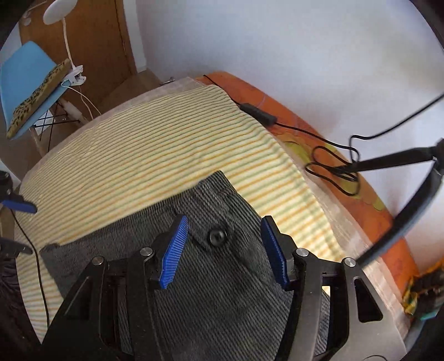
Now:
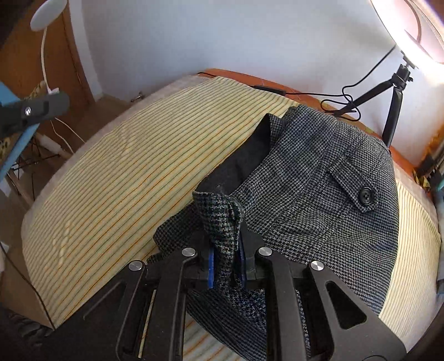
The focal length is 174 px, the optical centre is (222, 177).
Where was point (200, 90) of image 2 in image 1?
[177, 101]
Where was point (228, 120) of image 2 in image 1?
[168, 150]
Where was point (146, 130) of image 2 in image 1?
[105, 139]
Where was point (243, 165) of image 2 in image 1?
moved
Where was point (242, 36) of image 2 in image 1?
[250, 40]
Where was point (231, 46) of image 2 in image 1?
[239, 50]
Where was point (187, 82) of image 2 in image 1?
[178, 87]
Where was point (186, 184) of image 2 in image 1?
[95, 207]
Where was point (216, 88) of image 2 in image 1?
[194, 101]
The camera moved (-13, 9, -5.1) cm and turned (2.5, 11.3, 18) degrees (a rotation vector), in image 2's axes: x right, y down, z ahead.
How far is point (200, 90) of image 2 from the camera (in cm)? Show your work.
Same point in image 1: (177, 101)
Lens distortion: too large to triangulate
Estimated depth ≈ 32.0 cm
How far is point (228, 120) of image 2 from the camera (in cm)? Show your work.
Same point in image 1: (168, 150)
Lens distortion: small
Without the rotation = (168, 150) rotated by (-2.5, -11.3, -18) degrees = (123, 181)
Parallax in x = 123 − 228 = -105 px
Pixels from centre = 123 − 222 = -99 px
Depth = (focal length × move right − pixels from centre × move ahead) / parallax = (174 × (-13) − (-99) × (-5.1)) / (-105) = (-2262 − 504.9) / (-105) = -2766.9 / (-105) = 26.4 cm
